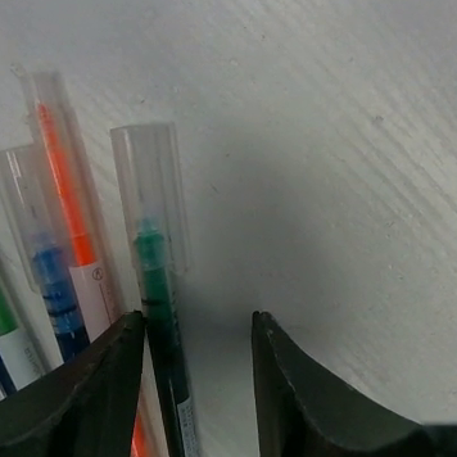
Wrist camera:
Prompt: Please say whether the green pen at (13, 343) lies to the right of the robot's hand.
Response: No

